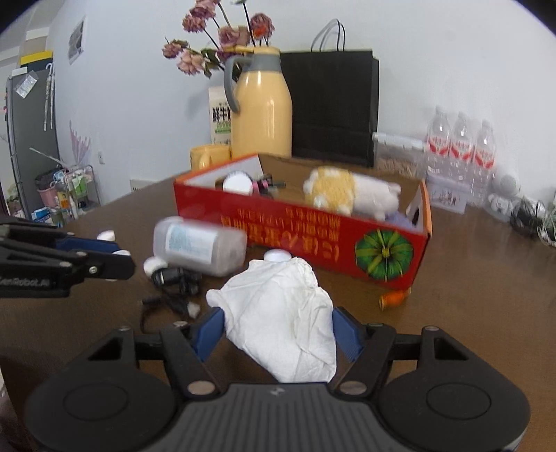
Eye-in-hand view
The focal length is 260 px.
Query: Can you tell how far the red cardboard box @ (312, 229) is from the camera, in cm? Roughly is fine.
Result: 26 centimetres
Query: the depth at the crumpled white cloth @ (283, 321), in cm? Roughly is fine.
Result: 13 centimetres
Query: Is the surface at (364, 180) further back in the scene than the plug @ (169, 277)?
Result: Yes
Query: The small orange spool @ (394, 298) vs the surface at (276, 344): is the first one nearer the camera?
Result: No
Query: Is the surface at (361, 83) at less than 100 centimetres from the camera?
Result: Yes
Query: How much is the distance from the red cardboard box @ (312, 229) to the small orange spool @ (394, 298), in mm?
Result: 108 millimetres
